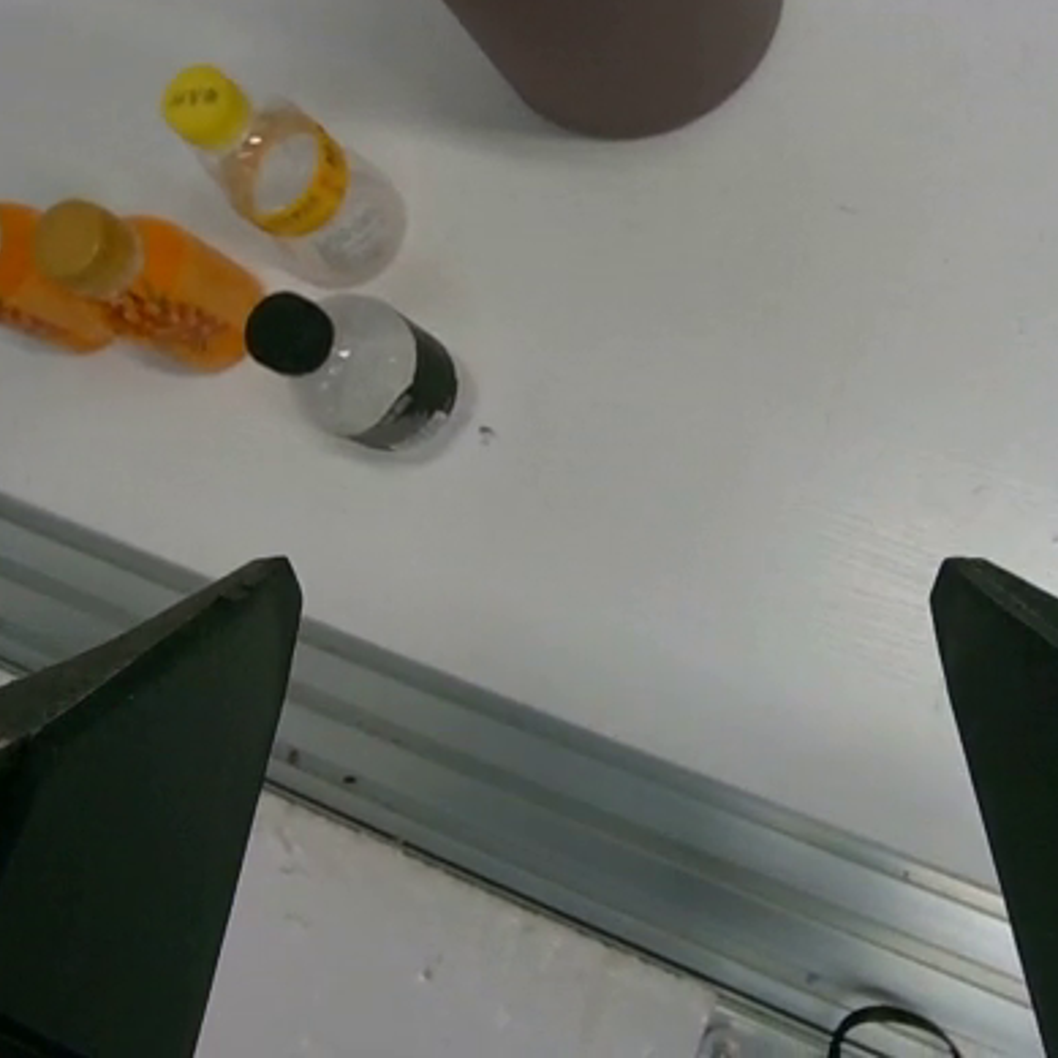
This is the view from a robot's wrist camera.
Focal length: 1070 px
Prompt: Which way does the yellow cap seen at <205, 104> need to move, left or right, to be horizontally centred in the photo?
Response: right

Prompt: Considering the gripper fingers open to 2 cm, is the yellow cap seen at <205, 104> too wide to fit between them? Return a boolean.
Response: true

